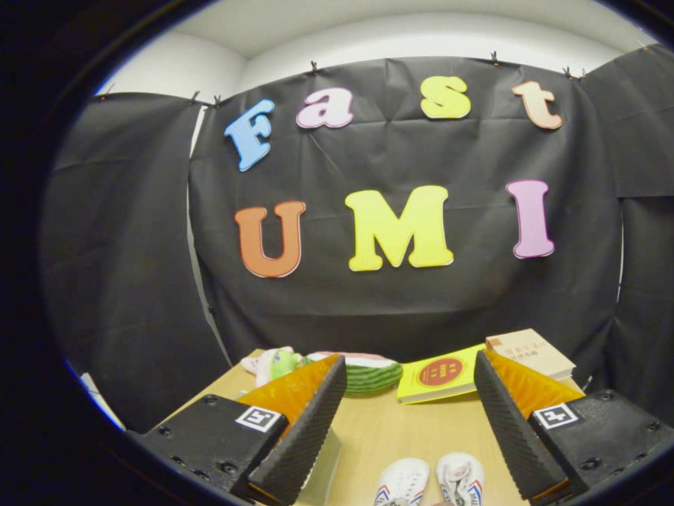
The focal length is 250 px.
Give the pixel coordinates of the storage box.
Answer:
(322, 468)

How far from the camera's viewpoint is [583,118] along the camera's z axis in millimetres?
463

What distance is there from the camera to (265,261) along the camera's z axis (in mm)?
961

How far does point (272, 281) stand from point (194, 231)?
1.736 ft

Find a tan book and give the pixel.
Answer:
(532, 352)

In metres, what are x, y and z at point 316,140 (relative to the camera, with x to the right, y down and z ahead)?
(-0.106, -0.478, 0.855)

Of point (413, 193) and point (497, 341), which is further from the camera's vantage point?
point (413, 193)

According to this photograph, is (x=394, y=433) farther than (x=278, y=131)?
No

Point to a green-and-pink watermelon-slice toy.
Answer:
(369, 371)

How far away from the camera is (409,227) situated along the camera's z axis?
784 mm

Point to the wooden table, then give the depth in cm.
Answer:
(383, 436), 43.2 cm

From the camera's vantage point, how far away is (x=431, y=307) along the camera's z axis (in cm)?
77.5

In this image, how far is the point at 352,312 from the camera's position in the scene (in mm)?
865

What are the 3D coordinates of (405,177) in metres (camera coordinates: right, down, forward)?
(0.218, -0.292, 0.774)

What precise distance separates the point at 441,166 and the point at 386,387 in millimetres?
817

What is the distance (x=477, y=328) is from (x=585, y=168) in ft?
2.759

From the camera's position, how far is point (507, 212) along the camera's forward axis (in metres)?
0.662

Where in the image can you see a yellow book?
(438, 374)

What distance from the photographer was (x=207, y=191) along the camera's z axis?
103.5cm

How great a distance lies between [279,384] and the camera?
0.114 m

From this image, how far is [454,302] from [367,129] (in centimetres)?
76.4

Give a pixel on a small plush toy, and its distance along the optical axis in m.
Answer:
(271, 362), 0.717 m
